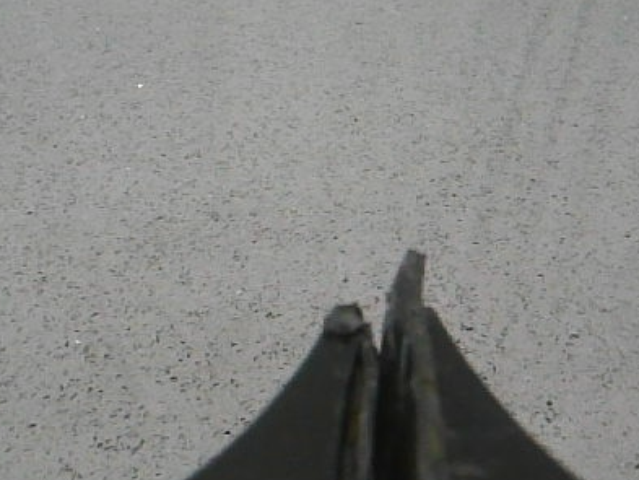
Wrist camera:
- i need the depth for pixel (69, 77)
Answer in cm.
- Pixel (69, 77) sits 56.0 cm from the camera.
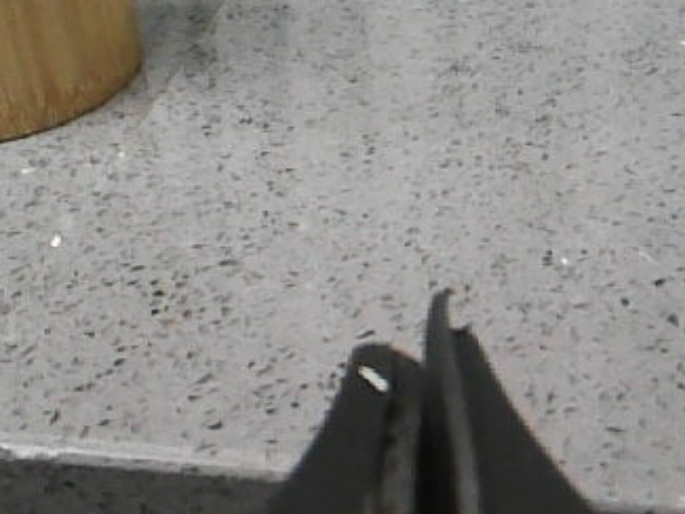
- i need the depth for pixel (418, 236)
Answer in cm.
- Pixel (418, 236) sits 23.4 cm from the camera.
